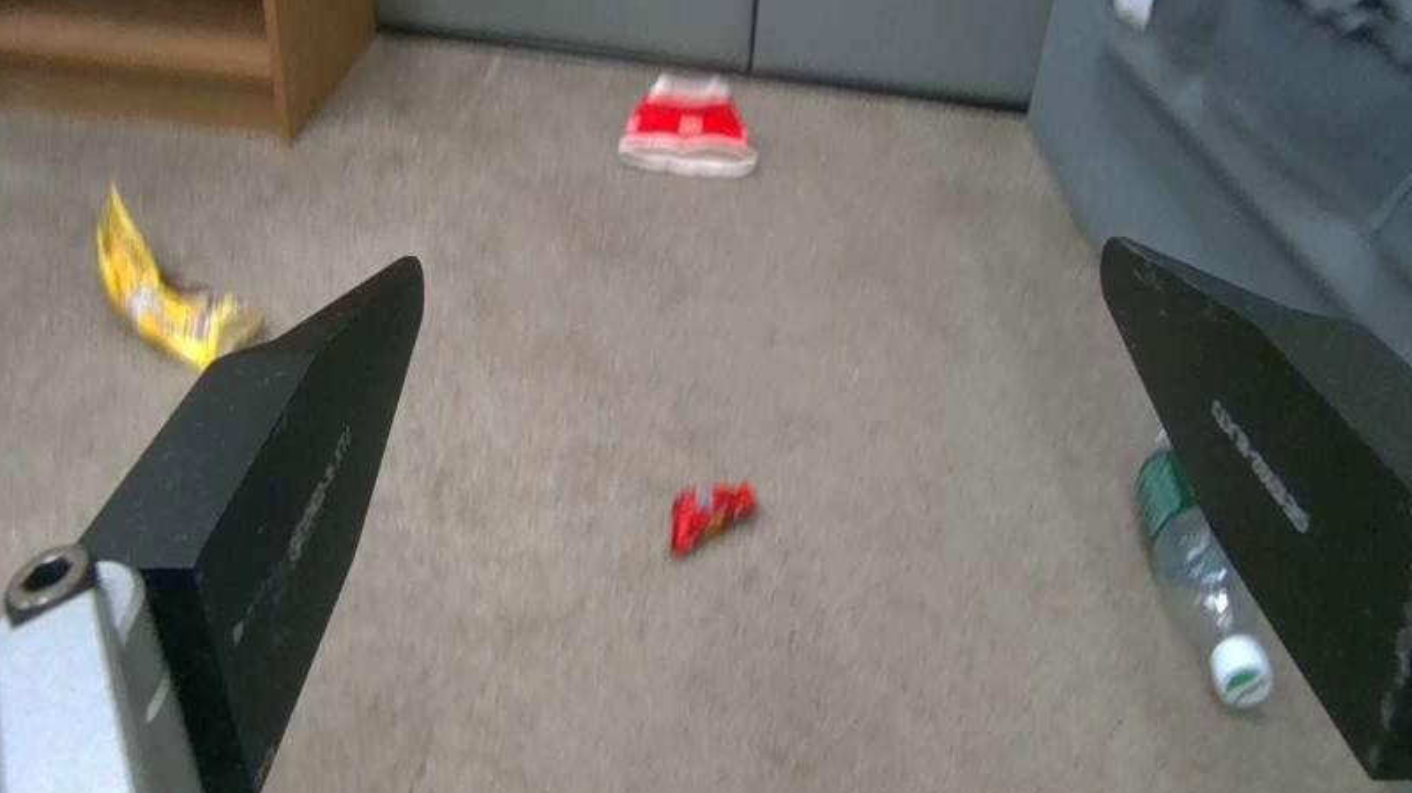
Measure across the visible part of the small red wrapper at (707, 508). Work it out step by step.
Physical span ≈ 6.6 cm
Edges: (670, 532), (746, 484)
Apparent span = √((746 - 670)² + (532 - 484)²) = 90 px
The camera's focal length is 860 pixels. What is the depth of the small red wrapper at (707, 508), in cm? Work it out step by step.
Depth = focal length · physical span / apparent span = 860 · 6.6 / 90 = 63.1 cm
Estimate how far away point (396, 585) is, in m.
0.539
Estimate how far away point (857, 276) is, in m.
0.846
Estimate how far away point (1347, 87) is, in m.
0.505
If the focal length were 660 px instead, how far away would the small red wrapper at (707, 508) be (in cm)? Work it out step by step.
Depth = focal length · physical span / apparent span = 660 · 6.6 / 90 = 48.4 cm
